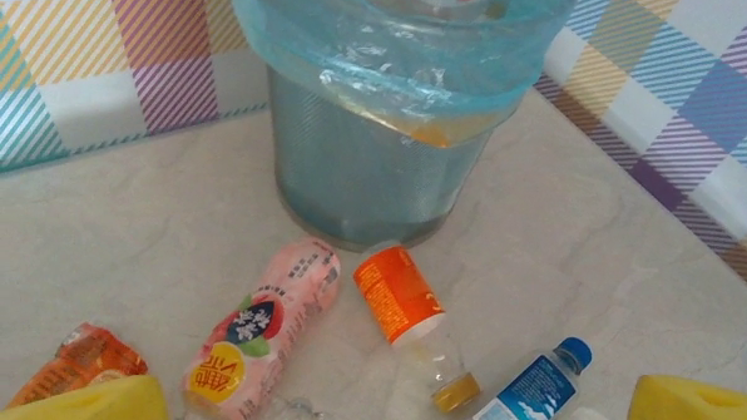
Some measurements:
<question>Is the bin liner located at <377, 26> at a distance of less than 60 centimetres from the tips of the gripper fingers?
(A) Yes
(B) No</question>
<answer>A</answer>
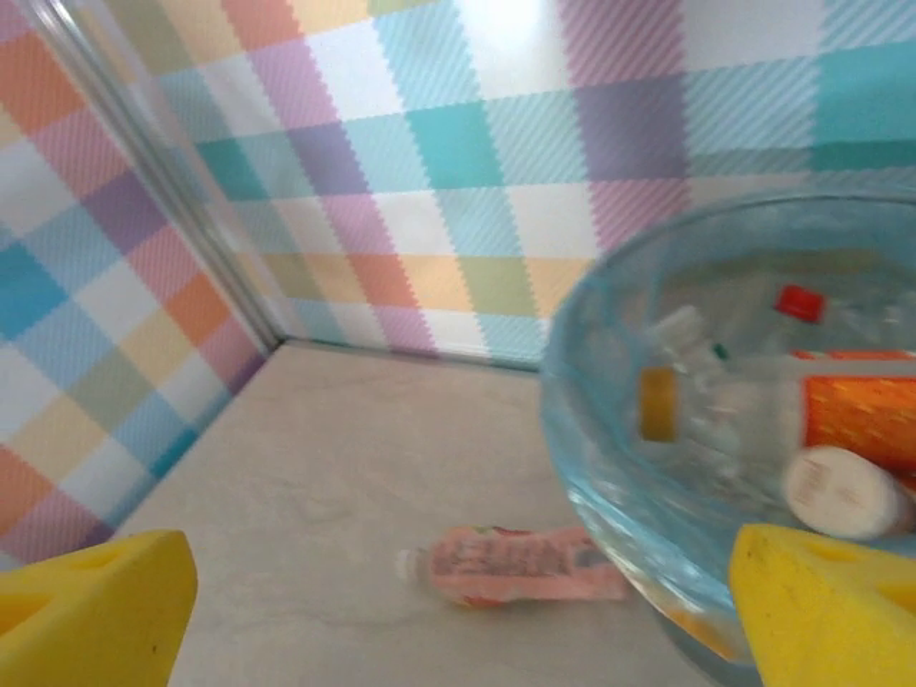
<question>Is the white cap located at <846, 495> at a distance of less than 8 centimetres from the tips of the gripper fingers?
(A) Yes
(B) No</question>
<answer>B</answer>
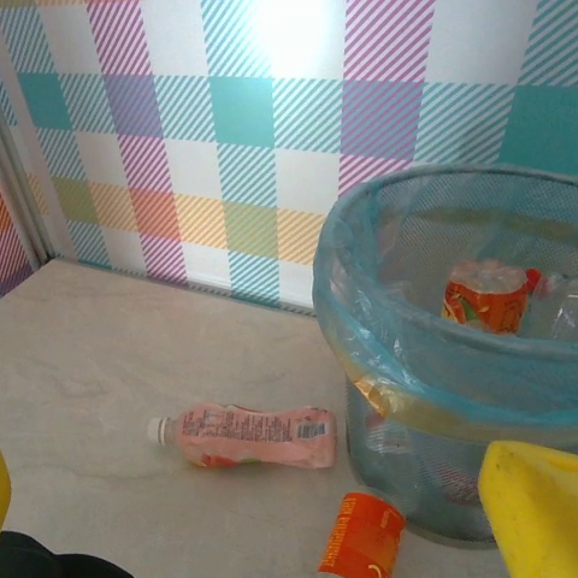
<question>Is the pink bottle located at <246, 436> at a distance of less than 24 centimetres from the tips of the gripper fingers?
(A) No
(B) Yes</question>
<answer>A</answer>
